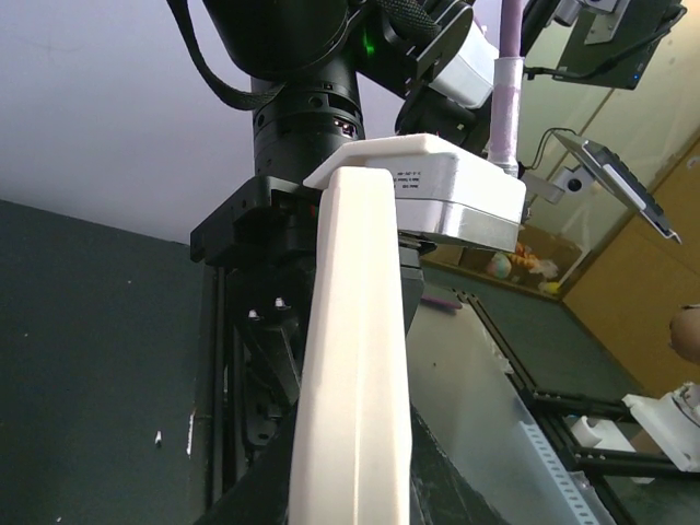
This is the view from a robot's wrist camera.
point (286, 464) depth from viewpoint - 0.062 m
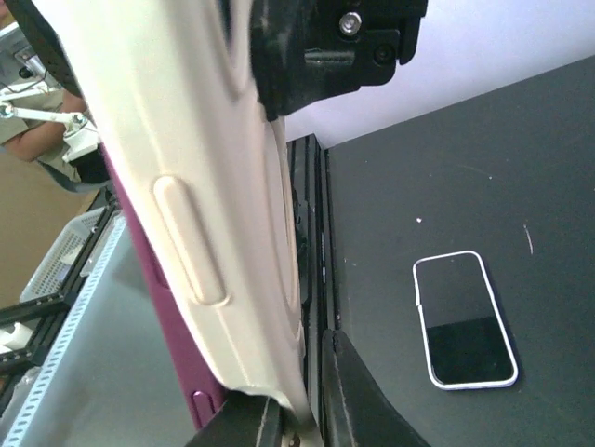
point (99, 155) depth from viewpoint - 1.275 m
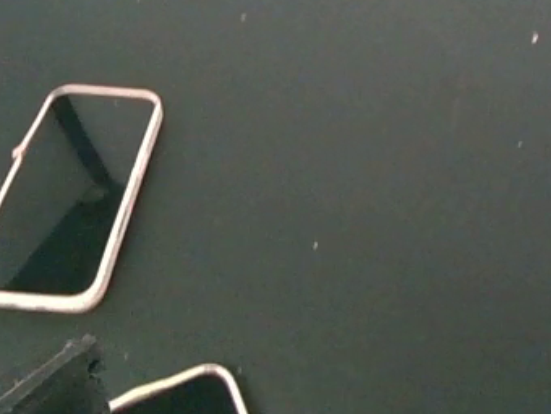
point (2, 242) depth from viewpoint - 0.382 m
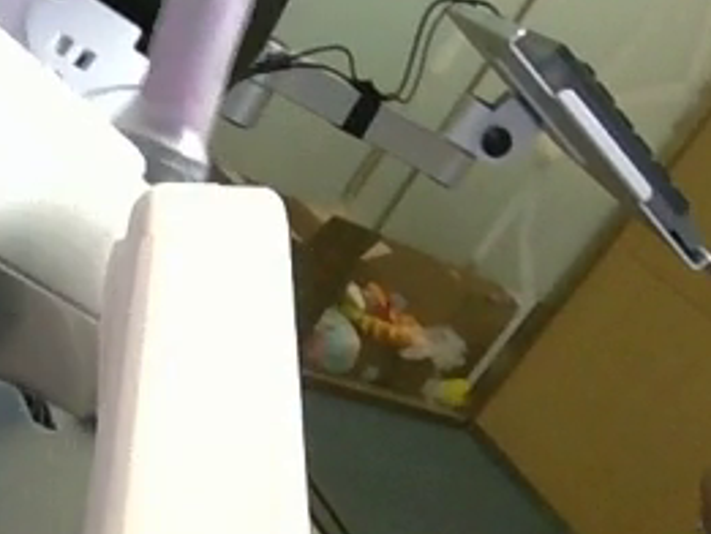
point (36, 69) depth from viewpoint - 0.092 m
